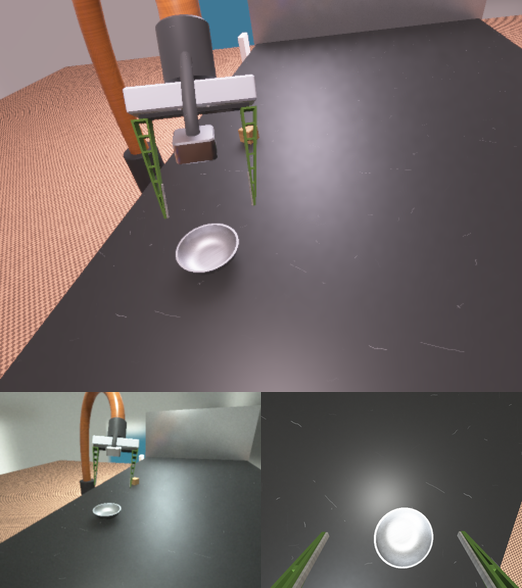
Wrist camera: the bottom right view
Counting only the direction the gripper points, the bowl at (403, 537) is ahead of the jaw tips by 8.7cm.
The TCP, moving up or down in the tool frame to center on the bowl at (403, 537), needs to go 11.0cm down.
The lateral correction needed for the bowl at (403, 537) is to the right.
